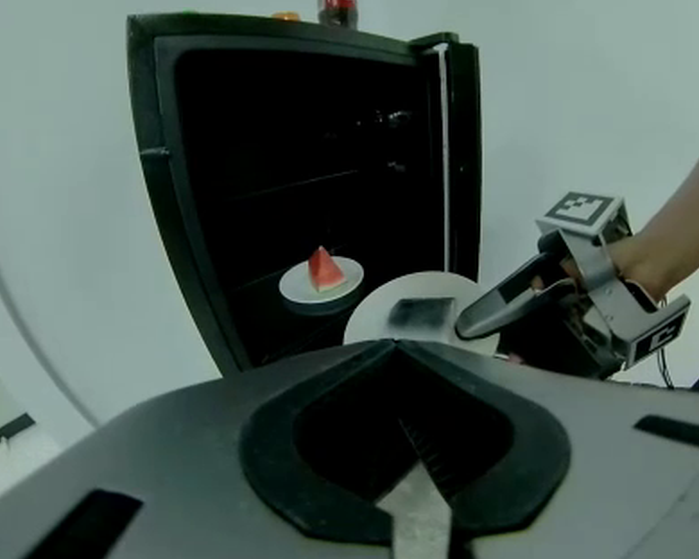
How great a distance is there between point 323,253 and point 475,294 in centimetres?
27.3

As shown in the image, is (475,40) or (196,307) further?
(475,40)

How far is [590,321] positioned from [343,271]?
1.308ft

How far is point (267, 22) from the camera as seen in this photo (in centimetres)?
16.9

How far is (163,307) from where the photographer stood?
0.53 meters

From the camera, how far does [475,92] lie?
11.30 inches

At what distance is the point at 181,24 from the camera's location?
0.14m

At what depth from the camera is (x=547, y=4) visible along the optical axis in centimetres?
31.2

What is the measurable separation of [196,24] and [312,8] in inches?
25.80

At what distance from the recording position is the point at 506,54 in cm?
44.0

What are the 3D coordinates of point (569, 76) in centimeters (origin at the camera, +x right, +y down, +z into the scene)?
(50.5, -44.7, 38.1)

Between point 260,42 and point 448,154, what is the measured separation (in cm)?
29.6

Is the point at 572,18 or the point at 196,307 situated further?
the point at 572,18

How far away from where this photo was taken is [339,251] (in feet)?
2.08

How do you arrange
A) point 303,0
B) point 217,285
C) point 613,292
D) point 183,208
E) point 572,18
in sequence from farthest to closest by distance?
point 303,0 > point 572,18 > point 217,285 > point 183,208 > point 613,292

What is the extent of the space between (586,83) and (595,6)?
0.20 m

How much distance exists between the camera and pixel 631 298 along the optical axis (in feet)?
0.45

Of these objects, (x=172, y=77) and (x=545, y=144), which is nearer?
(x=172, y=77)

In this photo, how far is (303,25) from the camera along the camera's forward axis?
0.19 meters

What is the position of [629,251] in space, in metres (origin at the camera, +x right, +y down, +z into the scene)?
(0.228, -0.009, 0.154)

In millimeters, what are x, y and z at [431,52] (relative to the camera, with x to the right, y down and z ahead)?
(106, -307, 274)

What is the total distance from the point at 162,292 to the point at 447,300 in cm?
54.1

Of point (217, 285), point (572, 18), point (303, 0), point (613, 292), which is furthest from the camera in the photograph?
point (303, 0)
